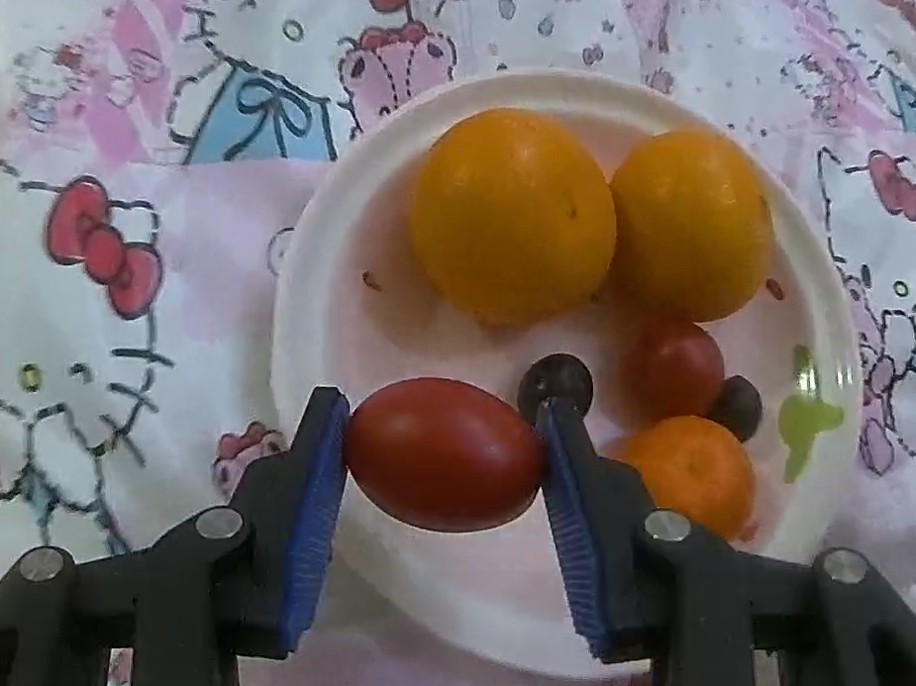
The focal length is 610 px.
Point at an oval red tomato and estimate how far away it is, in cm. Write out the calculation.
Position in the image: (445, 454)
Opposite edges: (350, 420), (537, 492)
Span in pixels = sqrt((537 - 350)^2 + (492 - 420)^2) = 200 px
Physical span ≈ 3.7 cm
Depth = focal length * physical span / span in pixels = 610 * 3.7 / 200 = 11.3 cm
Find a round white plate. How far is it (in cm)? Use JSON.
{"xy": [327, 234], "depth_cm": 17.7}
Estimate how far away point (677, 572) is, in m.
0.067
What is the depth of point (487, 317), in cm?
17.3
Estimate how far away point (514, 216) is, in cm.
15.6
